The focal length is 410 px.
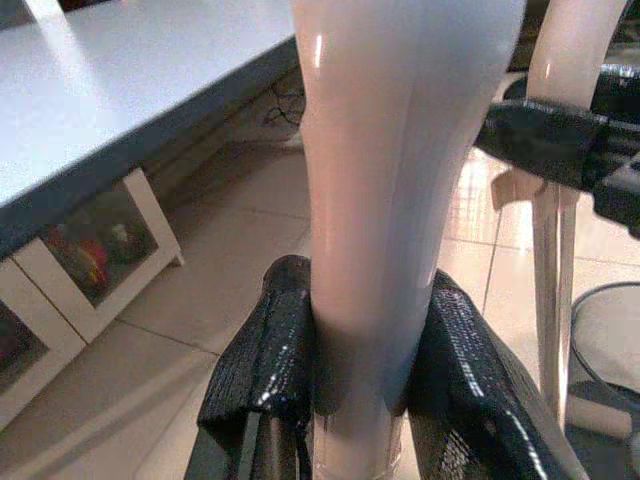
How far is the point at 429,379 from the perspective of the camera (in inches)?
2.55

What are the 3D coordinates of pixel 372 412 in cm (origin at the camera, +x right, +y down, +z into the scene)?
(1.0, 3.3, 7.7)

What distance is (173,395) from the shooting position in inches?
31.62

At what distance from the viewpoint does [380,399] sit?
7.4cm

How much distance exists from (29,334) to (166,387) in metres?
0.303

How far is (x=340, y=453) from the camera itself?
0.086m

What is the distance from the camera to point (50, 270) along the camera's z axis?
0.813 metres

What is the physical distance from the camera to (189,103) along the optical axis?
24.2 cm

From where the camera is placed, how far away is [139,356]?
876 millimetres

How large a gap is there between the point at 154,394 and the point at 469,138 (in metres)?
0.893

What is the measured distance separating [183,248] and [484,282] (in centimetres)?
80.5

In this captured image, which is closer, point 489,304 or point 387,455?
point 387,455

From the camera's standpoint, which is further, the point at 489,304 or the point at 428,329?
the point at 489,304

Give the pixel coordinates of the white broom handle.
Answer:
(400, 179)

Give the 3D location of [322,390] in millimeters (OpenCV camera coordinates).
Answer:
(0, 28, 76)

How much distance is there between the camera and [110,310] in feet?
3.085

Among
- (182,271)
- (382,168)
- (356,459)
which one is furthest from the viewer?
(182,271)
